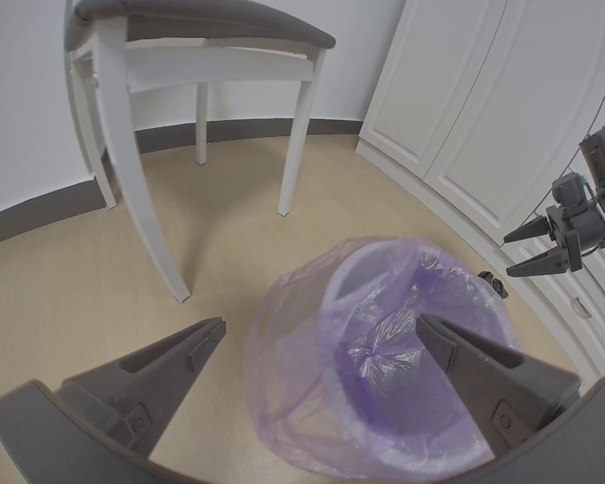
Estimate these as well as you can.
**Question:** Let me check the distance from the surface at (495, 132) to the surface at (270, 207). I need it in centimetres. Answer in JSON.
**Answer:** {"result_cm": 76}

**Question:** I need to know if the surface at (404, 368) is closer than 40 centimeters to the camera. Answer in JSON.
**Answer:** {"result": true}

**Question:** Compute the depth of the surface at (409, 92) in camera coordinates. I need it in centimetres. Answer in JSON.
**Answer:** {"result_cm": 63}

**Question:** What's the camera's distance to the surface at (270, 207) (centimetres)? Answer in JSON.
**Answer:** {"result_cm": 58}

**Question:** What's the depth of the surface at (495, 132) in this frame (centimetres)? Answer in JSON.
**Answer:** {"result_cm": 45}

**Question:** What's the camera's distance to the surface at (240, 273) (centimetres)? Answer in JSON.
**Answer:** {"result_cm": 43}

**Question:** Depth reading at the surface at (309, 356) (centimetres)? Answer in JSON.
**Answer:** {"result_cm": 14}

